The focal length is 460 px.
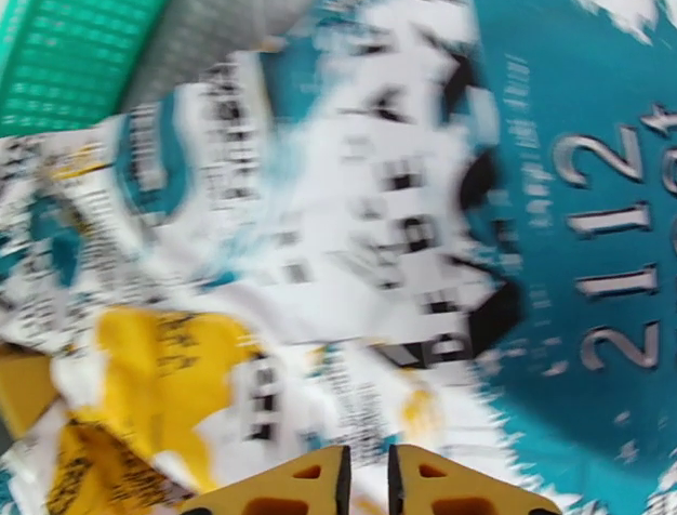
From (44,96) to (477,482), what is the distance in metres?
0.299

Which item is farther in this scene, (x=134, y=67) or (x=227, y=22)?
(x=134, y=67)

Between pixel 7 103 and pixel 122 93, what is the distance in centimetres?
9.3

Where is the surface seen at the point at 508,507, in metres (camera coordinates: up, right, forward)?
(-0.041, 0.027, 0.062)

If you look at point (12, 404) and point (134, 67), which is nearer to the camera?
point (12, 404)

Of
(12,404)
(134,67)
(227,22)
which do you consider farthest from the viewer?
(134,67)

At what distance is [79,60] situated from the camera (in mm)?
233

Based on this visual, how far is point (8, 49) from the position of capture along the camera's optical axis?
0.595 ft

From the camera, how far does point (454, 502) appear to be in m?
0.068

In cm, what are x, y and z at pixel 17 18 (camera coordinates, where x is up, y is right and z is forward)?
(12.8, -18.4, 17.4)

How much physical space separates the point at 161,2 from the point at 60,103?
9.5cm

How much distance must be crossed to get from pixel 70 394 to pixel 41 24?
20.3 centimetres

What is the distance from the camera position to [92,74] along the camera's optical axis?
9.77 inches

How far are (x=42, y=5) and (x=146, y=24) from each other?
84 mm

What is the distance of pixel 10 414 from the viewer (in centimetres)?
13.7

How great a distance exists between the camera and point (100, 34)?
0.232m

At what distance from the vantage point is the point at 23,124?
0.226 metres

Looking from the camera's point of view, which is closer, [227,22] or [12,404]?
[12,404]

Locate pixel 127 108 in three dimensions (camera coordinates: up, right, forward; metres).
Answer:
(0.101, -0.149, 0.280)

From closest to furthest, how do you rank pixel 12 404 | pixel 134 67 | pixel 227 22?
pixel 12 404 → pixel 227 22 → pixel 134 67

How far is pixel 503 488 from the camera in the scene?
0.222 feet

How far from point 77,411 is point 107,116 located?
21.4cm

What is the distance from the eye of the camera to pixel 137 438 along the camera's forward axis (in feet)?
0.473
